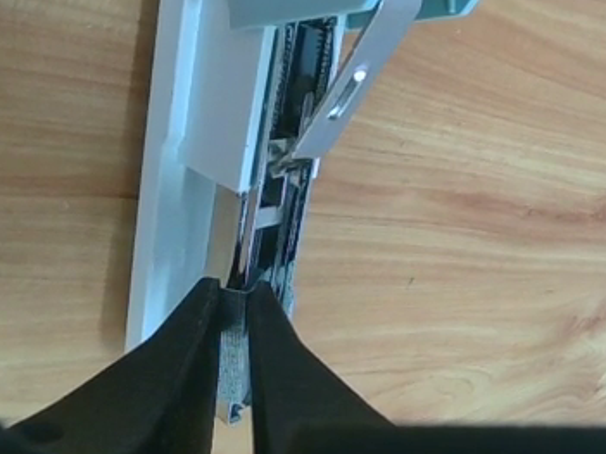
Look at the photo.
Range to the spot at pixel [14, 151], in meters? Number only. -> 0.140
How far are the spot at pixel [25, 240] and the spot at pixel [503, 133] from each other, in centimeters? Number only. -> 15.4
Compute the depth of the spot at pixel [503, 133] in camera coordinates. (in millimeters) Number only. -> 241
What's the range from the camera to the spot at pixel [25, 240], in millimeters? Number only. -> 151
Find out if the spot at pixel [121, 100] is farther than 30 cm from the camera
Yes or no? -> No
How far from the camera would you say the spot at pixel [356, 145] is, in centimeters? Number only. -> 20.1
